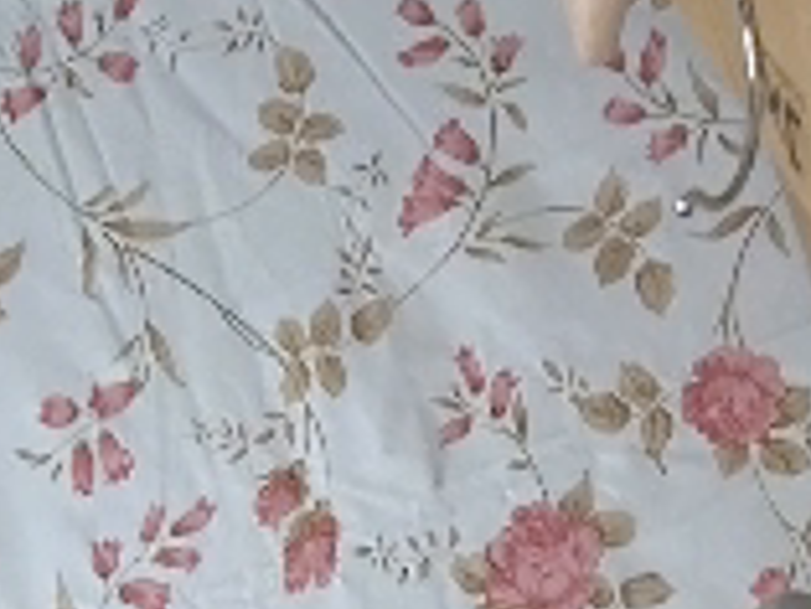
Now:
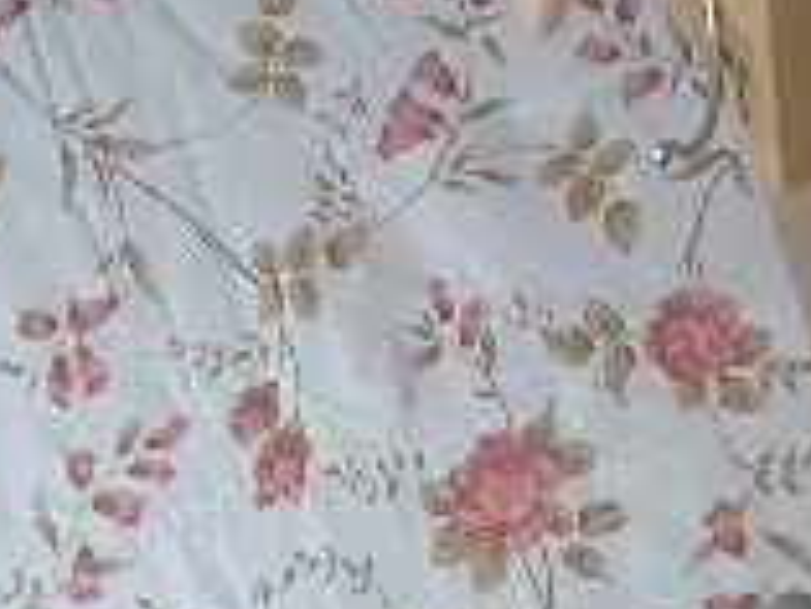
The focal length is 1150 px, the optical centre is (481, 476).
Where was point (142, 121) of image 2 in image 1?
[161, 203]
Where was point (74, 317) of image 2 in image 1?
[96, 403]
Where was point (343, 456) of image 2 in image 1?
[373, 535]
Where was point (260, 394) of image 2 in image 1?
[287, 475]
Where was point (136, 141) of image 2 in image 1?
[156, 223]
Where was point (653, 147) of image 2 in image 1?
[681, 205]
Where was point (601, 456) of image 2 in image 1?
[641, 526]
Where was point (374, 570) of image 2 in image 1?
out of view
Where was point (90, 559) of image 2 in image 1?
out of view
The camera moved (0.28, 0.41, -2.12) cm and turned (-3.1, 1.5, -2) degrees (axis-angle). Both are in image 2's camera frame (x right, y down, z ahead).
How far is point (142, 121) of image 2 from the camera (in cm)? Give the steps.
In image 1: (161, 203)
Lens distortion: small, but non-square pixels can throw off triangulation
Depth ≈ 61.9 cm
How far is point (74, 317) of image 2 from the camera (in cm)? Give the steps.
In image 1: (96, 403)
Lens distortion: small, but non-square pixels can throw off triangulation
Depth ≈ 61.6 cm
